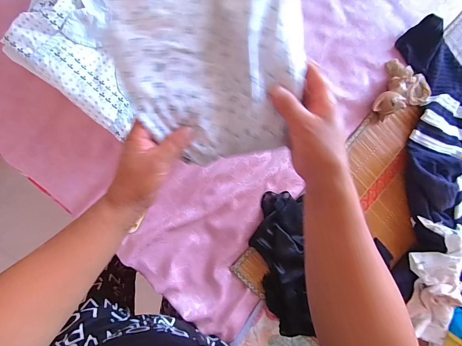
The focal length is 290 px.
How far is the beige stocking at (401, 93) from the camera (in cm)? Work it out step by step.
Edge pixels: (394, 59), (394, 113)
Real size ≈ 11.5 cm
Size in pixels = 113 - 59 = 54 px
Distance from the camera = focal length · real size / size in pixels = 290 · 11.5 / 54 = 61.8 cm
